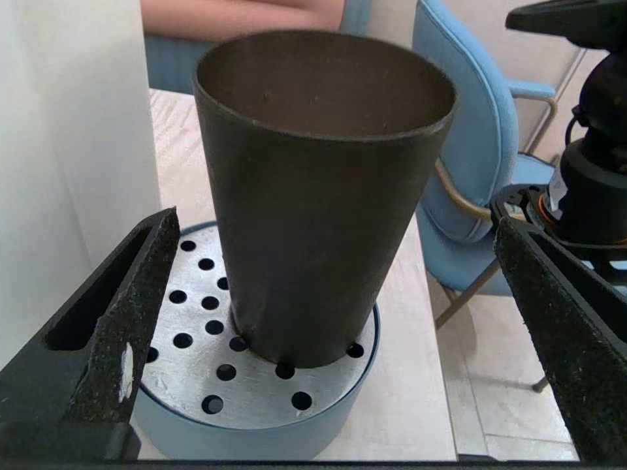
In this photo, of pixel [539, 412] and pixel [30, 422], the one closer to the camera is pixel [30, 422].
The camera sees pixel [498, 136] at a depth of 622 mm.
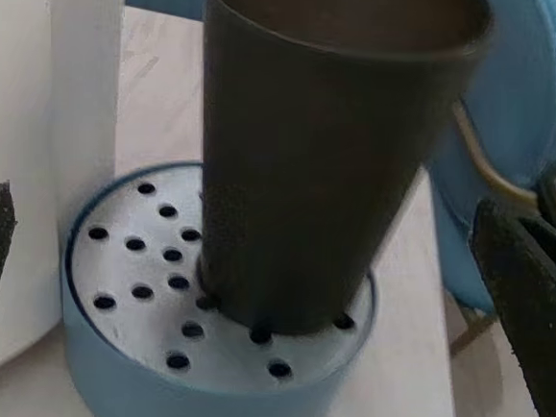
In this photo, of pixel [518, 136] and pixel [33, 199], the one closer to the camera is pixel [33, 199].
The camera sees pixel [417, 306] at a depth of 323 mm.
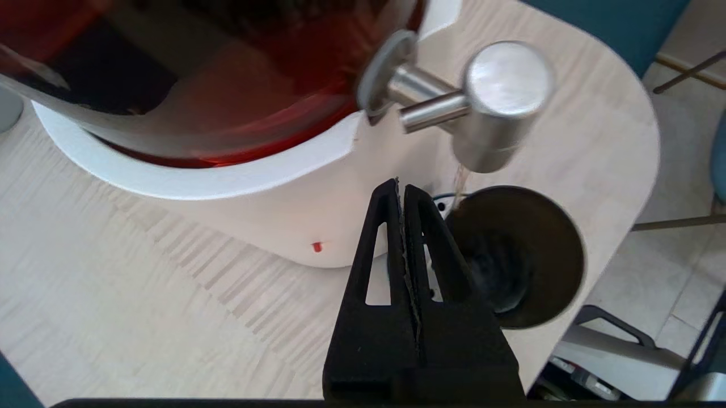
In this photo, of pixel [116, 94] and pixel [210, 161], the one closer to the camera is pixel [116, 94].
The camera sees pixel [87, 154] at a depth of 141 mm.
